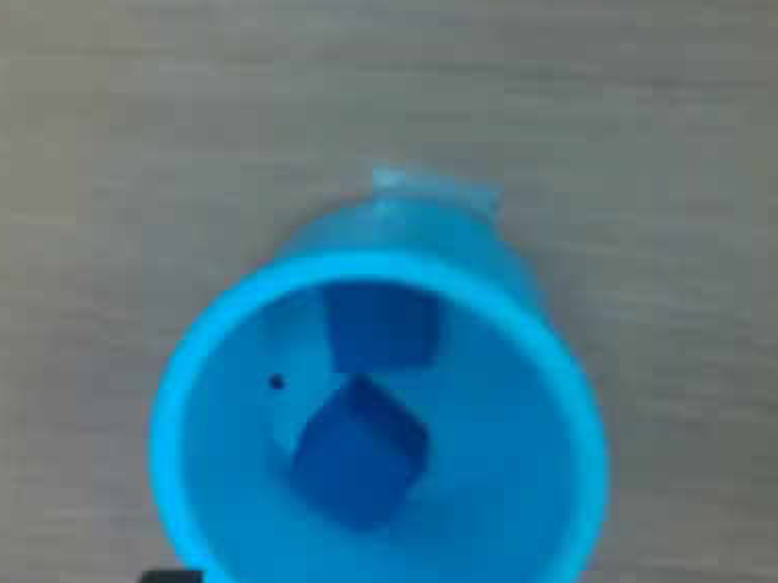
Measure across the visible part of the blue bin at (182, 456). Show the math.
Real size ≈ 9.7 cm
Edges: (153, 409), (597, 409)
Size in pixels = 597 - 153 = 444 px
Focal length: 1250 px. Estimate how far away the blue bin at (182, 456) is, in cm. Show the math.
Distance = focal length * real size / size in pixels = 1250 * 9.7 / 444 = 27.3 cm
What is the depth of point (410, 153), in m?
0.332
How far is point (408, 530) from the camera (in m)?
0.332
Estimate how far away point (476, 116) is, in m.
0.327
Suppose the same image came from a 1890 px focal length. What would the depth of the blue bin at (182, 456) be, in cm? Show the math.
Distance = focal length * real size / size in pixels = 1890 * 9.7 / 444 = 41.3 cm
